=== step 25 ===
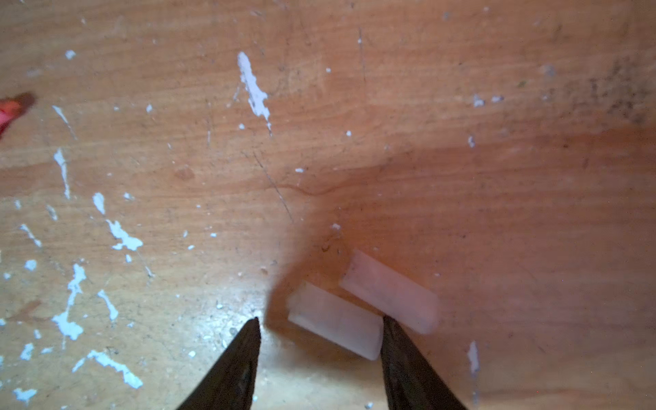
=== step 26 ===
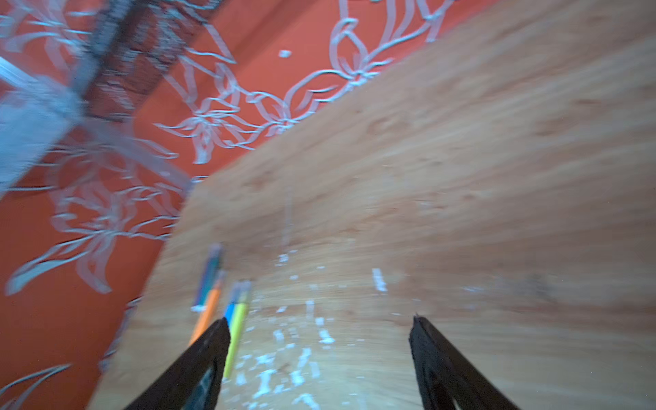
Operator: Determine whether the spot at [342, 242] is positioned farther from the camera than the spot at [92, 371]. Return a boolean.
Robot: False
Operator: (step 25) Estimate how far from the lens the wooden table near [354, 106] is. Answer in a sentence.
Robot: The camera is 9.4 cm from the wooden table near [354, 106].
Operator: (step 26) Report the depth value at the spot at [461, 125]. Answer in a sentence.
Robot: It's about 30.8 cm away.
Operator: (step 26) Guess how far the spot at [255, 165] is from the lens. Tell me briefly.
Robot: 64.0 cm from the camera.
